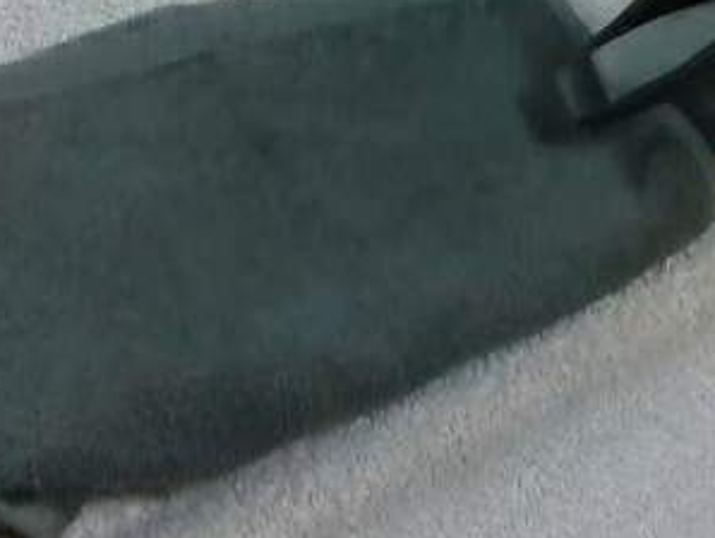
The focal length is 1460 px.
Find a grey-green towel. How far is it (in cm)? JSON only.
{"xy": [101, 265], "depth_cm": 36.1}
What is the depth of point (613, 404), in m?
0.430
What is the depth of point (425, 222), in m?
0.416
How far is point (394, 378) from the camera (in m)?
0.392
